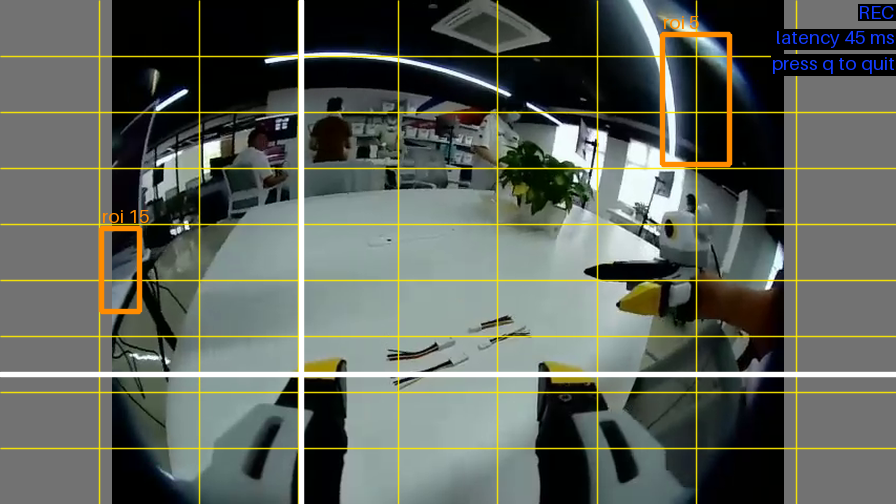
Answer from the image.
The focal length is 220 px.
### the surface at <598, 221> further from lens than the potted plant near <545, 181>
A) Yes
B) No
A

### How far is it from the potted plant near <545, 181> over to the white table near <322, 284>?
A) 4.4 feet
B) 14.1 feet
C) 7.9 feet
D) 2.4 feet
D

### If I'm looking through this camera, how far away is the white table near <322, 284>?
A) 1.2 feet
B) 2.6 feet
A

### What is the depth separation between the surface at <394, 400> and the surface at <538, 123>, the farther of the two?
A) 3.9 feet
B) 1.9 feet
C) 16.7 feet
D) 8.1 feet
C

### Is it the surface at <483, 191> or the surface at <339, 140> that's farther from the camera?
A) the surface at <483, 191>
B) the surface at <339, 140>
B

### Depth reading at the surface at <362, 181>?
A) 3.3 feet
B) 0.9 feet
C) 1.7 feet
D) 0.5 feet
A

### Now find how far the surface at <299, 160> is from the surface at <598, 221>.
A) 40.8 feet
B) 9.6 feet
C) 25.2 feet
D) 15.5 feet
D

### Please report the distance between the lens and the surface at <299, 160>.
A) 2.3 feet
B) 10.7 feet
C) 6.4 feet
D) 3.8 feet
B

